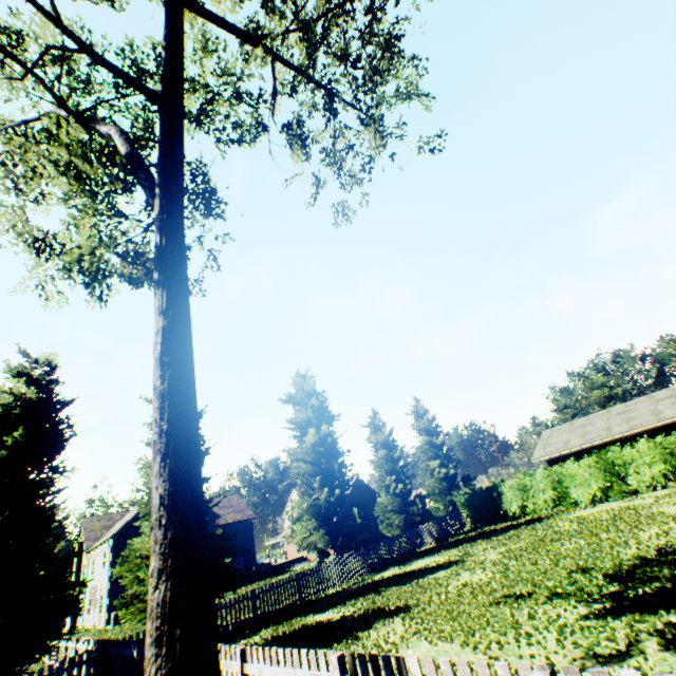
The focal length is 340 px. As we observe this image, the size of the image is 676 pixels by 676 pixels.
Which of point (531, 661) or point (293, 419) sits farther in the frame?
point (293, 419)

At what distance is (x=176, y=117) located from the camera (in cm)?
661

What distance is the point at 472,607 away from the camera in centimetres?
909

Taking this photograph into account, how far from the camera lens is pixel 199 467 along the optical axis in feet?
14.9

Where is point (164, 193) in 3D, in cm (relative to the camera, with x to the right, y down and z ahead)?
(-319, -265, 621)

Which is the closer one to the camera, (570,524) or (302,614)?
(302,614)

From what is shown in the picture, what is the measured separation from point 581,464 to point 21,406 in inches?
1229

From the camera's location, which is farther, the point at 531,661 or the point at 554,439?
the point at 554,439

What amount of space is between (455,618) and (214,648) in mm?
7574

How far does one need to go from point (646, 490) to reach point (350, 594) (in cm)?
1922

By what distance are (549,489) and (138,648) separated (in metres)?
25.4

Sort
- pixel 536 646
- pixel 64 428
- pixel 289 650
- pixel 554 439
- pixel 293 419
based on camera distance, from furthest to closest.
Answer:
1. pixel 554 439
2. pixel 293 419
3. pixel 64 428
4. pixel 536 646
5. pixel 289 650

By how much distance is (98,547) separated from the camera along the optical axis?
35656mm

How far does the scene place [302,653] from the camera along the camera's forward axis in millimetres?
4453

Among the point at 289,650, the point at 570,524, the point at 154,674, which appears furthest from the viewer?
the point at 570,524

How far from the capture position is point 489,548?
16.6m

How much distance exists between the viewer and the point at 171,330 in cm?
512

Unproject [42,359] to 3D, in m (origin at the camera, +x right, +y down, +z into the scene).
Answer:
(-12.81, 0.94, 14.67)

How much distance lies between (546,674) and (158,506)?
405 centimetres

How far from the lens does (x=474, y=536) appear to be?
2244 cm

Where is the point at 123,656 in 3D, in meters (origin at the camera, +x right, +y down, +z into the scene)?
(-6.08, 9.00, 9.55)

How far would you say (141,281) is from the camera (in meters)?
8.80

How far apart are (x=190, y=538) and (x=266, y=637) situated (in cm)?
1120
